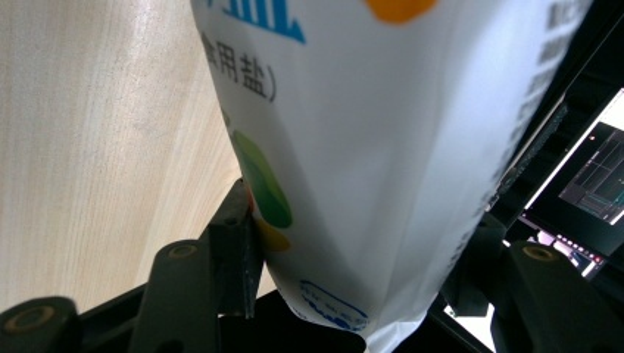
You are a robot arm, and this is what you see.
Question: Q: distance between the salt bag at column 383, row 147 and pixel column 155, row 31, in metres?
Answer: Around 0.161 metres, point to point.

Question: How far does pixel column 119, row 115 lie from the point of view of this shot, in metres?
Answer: Maybe 0.175 metres.

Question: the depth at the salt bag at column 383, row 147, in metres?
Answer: Looks like 0.051 metres.

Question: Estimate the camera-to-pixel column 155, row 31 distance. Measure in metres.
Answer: It's 0.164 metres away.

